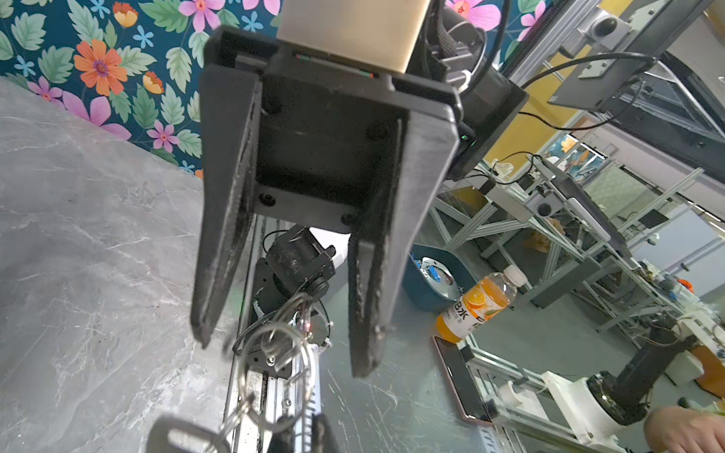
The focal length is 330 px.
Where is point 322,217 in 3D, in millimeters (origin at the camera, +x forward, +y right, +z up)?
(156, -20, 4)

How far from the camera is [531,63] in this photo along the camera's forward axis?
65.4cm

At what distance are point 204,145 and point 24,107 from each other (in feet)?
2.021

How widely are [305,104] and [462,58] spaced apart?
15.0 cm

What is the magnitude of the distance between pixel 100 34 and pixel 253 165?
0.631 m

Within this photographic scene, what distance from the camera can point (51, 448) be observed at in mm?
229

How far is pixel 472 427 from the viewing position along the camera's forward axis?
2.005 ft

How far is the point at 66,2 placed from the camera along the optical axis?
483 millimetres

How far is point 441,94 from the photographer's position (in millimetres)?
146

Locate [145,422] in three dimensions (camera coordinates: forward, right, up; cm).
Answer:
(28.7, -21.5, -18.2)

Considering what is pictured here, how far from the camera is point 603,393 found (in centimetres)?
82.3

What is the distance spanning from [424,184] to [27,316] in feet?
1.323

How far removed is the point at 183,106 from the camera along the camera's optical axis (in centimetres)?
60.4

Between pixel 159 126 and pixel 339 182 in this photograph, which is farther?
pixel 159 126

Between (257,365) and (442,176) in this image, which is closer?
(442,176)

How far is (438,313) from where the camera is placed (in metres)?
0.811
